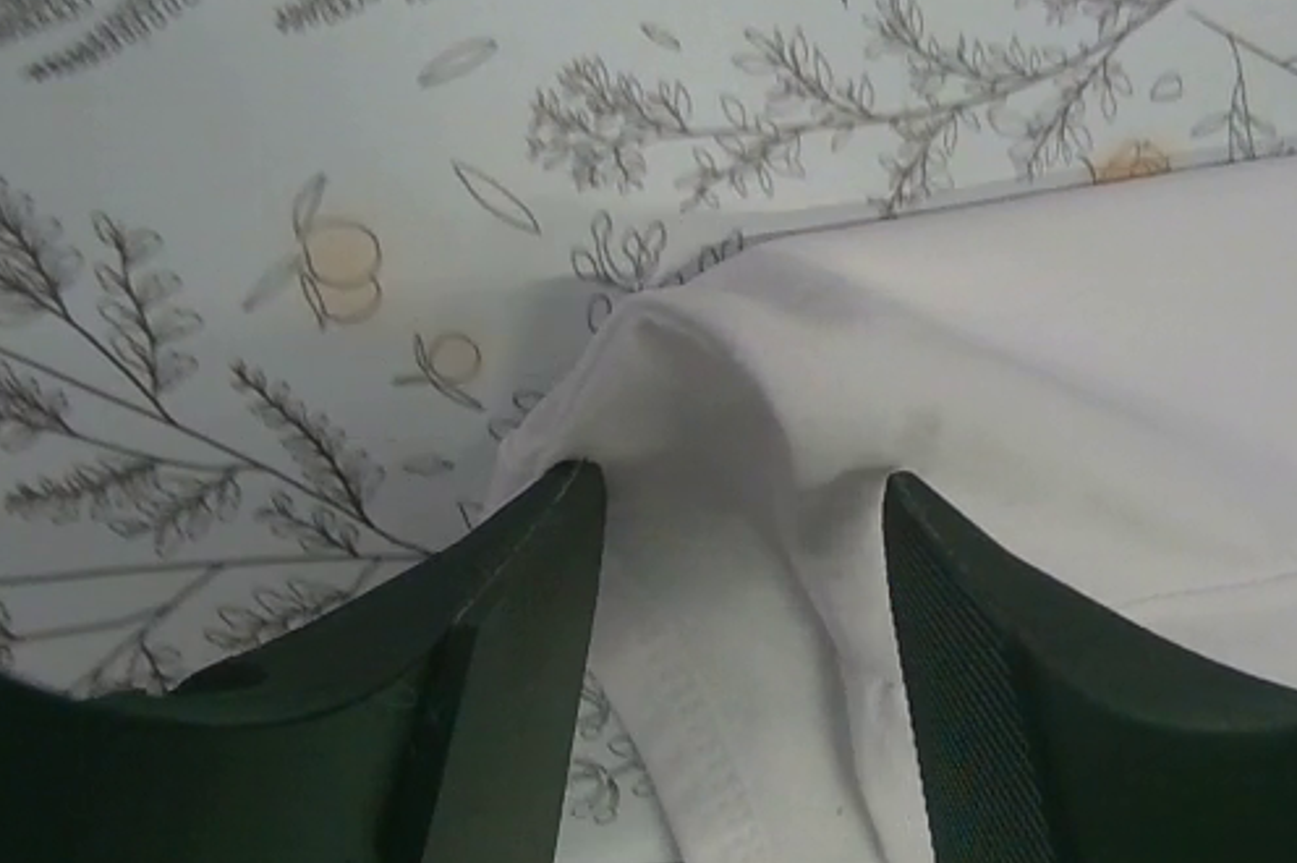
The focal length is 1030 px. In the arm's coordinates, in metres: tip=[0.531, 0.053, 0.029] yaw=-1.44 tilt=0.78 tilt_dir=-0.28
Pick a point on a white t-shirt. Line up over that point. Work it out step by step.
White t-shirt: at (1183, 330)
Going straight down, the gripper lands at: (715, 474)
Error right in the picture ≈ 0.088 m
Error up in the picture ≈ 0.019 m
Picture right, in the arm's axes = (cos(yaw), sin(yaw)) = (cos(-1.44), sin(-1.44)) = (0.130, -0.991)
Picture up, in the arm's axes = (-sin(yaw), cos(yaw)) = (0.991, 0.130)
Move = error right × picture right + error up × picture up = 0.088 × (0.130, -0.991) + 0.019 × (0.991, 0.130) = (0.030, -0.085) m
Target = tip + move = (0.531, 0.053) + (0.030, -0.085) = (0.561, -0.032) m
Length of the move = √(0.030² + (-0.085)²) = 0.090 m
Already lined up (within 0.02 m)? 0.090 ≥ 0.02, so no
